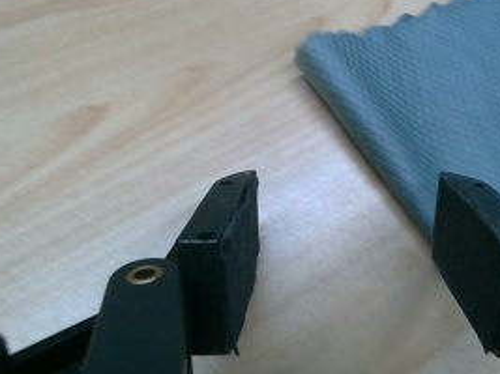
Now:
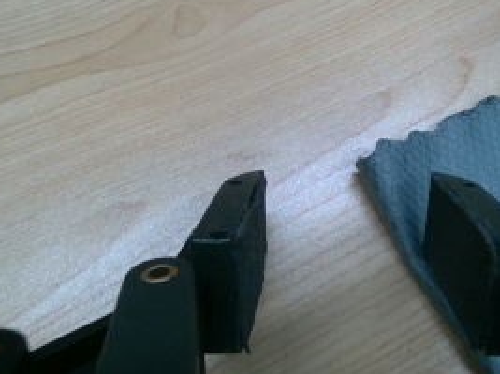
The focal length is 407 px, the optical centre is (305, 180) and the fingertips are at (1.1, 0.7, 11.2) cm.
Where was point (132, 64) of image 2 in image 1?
[95, 4]
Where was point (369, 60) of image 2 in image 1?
out of view
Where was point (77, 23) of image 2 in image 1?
out of view
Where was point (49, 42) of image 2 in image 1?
out of view
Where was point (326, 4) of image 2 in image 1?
out of view
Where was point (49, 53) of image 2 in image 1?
out of view
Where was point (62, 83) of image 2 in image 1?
[33, 20]
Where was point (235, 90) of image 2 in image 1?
[189, 21]
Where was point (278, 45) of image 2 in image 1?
out of view
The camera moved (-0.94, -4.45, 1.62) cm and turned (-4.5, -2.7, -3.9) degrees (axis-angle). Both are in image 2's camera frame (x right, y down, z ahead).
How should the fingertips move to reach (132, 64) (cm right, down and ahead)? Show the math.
Match in image 1: (95, 4)
Lens distortion: small
With the camera's turn undone = (95, 4) rotated by (4.5, 2.7, 3.9) degrees = (125, -45)
Disparity in y = -45 - 64 = -109 px
Pixels from centre = -45 - 180 = -225 px
Depth = (focal length * move down - pixels from centre * move ahead) / disparity = (407 * (-4.45) - (-225) * 1.62) / (-109) = (-1811.15 - (-364.5)) / (-109) = -1446.65 / (-109) = 13.3 cm
Right of the camera = (x - centre x) * depth / focal length = (132 - 305) * 13.3 / 407 = -5.7 cm
Down from the camera = (y - centre y) * depth / focal length = (64 - 180) * 13.3 / 407 = -3.8 cm
From the fingertips = (right, down, depth) - fingertips = (-5.7, -3.8, 13.3) - (1.1, 0.7, 11.2) = (-6.8, -4.5, 2.1) cm
Is that point where the fingertips would close? no
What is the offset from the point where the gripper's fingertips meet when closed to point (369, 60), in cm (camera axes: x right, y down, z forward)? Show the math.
Match in image 1: out of view, so can't triangulate
Estimated depth ≈ 13.7 cm
Right of the camera = (x - centre x) * depth / focal length = (369 - 305) * 13.7 / 407 = 2.2 cm
Down from the camera = (y - centre y) * depth / focal length = (60 - 180) * 13.7 / 407 = -4.0 cm
From the fingertips = (right, down, depth) - fingertips = (2.2, -4.0, 13.7) - (1.1, 0.7, 11.2) = (1.1, -4.7, 2.5) cm
Is that point where the fingertips would close? no
